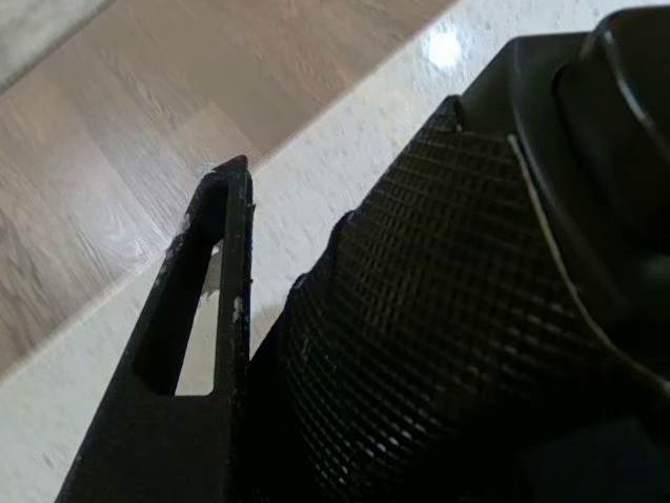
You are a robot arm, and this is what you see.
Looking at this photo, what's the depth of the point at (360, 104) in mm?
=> 386 mm
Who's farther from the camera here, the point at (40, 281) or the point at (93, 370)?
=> the point at (40, 281)
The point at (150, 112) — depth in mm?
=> 1435 mm
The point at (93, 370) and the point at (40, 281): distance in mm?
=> 1099 mm
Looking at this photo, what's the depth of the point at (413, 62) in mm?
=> 390 mm
